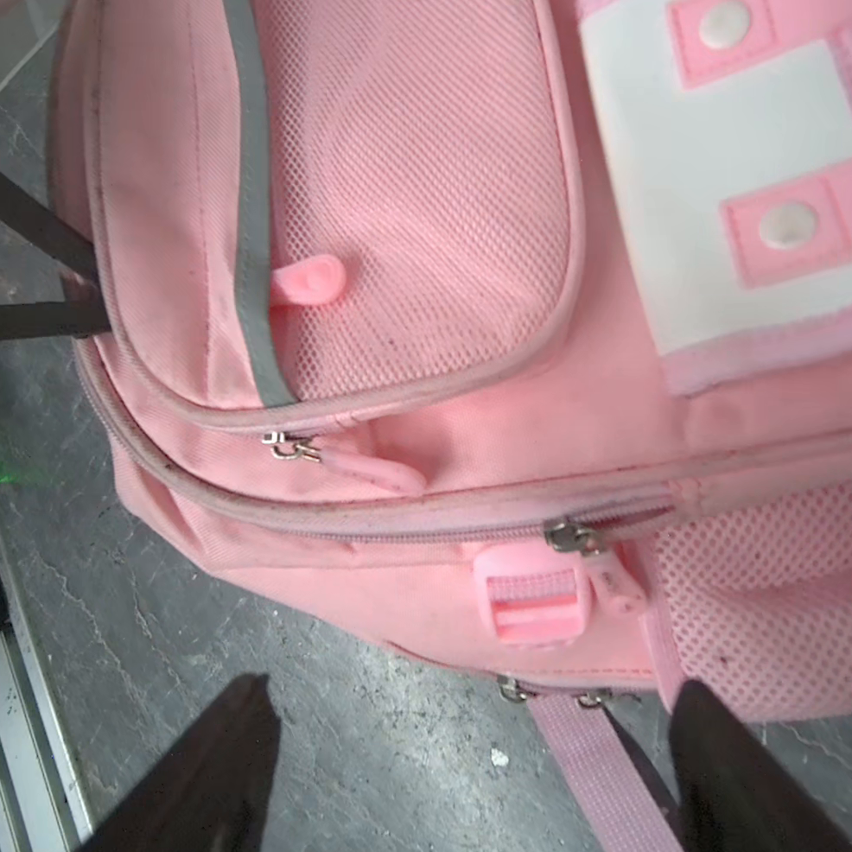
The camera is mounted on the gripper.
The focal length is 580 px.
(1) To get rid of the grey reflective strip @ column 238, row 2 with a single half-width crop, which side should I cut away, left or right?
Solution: Left.
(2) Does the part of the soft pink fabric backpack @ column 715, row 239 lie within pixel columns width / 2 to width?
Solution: Yes.
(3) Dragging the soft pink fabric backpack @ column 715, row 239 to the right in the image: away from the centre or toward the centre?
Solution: Away from the centre.
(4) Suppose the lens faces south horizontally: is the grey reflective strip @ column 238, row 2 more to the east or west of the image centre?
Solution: East.
